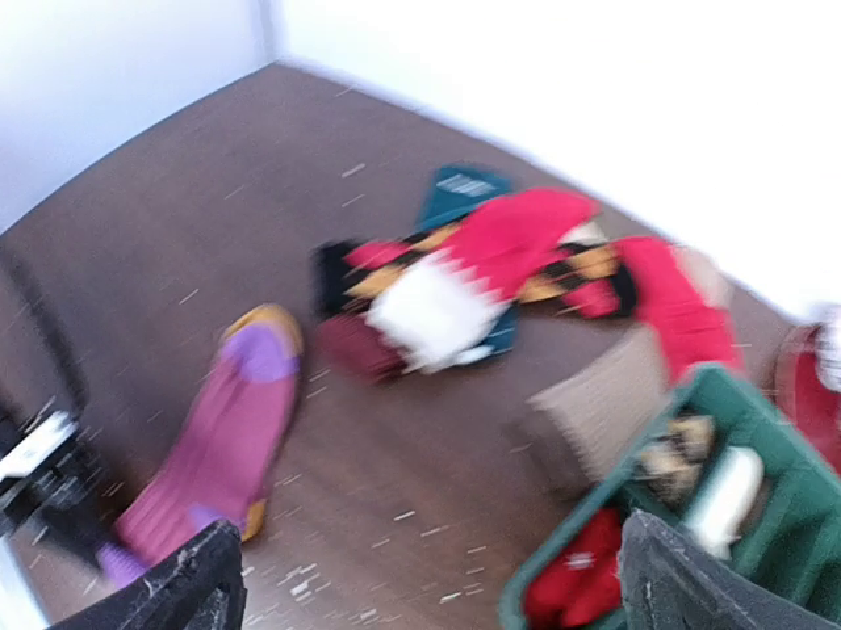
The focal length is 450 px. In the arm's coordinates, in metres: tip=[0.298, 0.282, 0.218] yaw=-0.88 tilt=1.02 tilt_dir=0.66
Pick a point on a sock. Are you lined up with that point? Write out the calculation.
Sock: at (214, 471)
Where the gripper would land, going straight down: (419, 573)
Error right in the picture ≈ -0.153 m
Error up in the picture ≈ 0.066 m
Picture right, in the arm's axes = (cos(yaw), sin(yaw)) = (cos(-0.88), sin(-0.88)) = (0.637, -0.771)
Picture up, in the arm's axes = (-sin(yaw), cos(yaw)) = (0.771, 0.637)
Move = error right * picture right + error up * picture up = -0.153 * (0.637, -0.771) + 0.066 * (0.771, 0.637) = (-0.047, 0.160) m
New position = tip + move = (0.298, 0.282) + (-0.047, 0.160) = (0.251, 0.442) m
Distance to move = sqrt((-0.047)^2 + 0.160^2) = 0.167 m
Lined up (within 0.02 m)? 0.167 >= 0.02, so no
